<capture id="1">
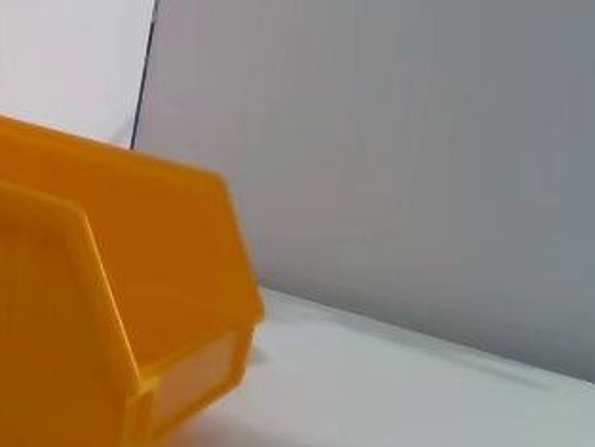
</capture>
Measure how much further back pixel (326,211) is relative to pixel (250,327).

approximately 305 mm

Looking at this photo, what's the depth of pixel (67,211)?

approximately 420 mm

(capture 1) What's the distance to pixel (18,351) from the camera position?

approximately 441 mm

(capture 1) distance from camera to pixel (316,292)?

approximately 855 mm

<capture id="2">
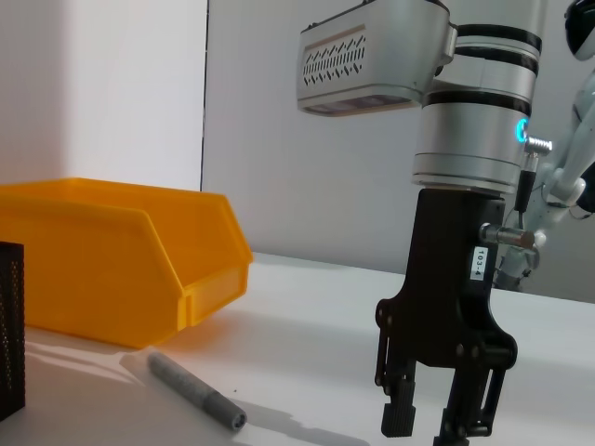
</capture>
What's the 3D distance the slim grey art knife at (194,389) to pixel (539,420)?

approximately 242 mm

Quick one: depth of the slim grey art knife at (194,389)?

approximately 390 mm

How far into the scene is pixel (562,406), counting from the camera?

approximately 424 mm

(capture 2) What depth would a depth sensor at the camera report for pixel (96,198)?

approximately 598 mm

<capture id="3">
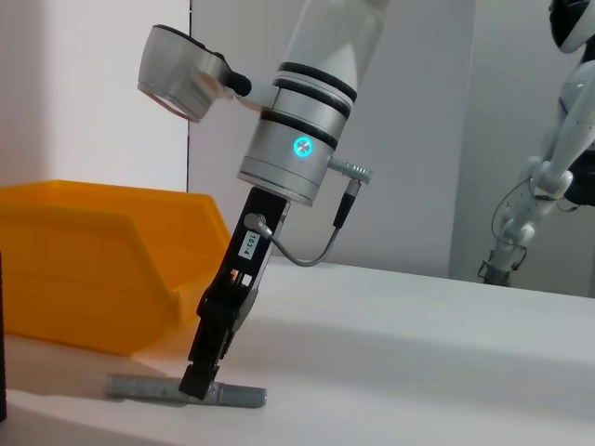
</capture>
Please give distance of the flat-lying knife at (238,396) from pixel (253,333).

approximately 136 mm

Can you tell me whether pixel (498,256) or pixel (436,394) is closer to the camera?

pixel (436,394)

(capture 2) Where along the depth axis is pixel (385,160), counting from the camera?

approximately 808 mm

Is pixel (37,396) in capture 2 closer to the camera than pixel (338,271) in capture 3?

yes

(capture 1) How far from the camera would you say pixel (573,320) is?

approximately 815 mm

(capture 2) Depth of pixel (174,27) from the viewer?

approximately 766 mm

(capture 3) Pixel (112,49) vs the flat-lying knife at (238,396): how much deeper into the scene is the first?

approximately 282 mm

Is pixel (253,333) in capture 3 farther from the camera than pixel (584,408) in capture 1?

no

